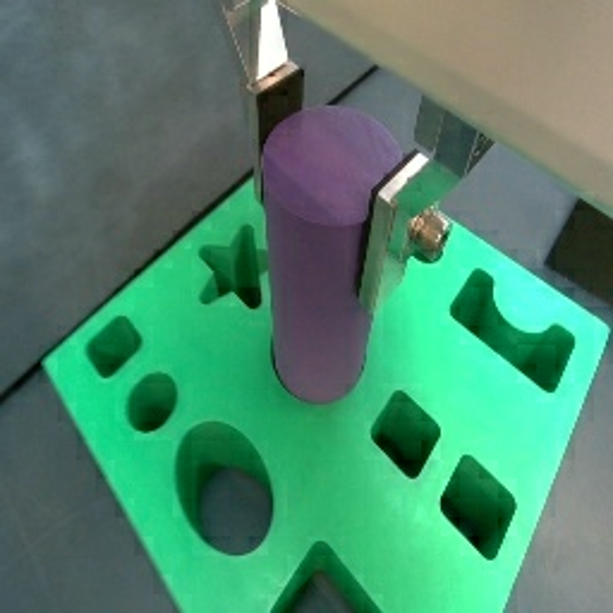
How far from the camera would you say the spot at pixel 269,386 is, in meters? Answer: 0.200m.
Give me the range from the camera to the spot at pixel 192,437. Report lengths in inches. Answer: 7.6in.
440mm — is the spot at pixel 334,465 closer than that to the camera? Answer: Yep.
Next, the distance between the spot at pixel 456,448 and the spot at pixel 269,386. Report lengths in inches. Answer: 3.8in.
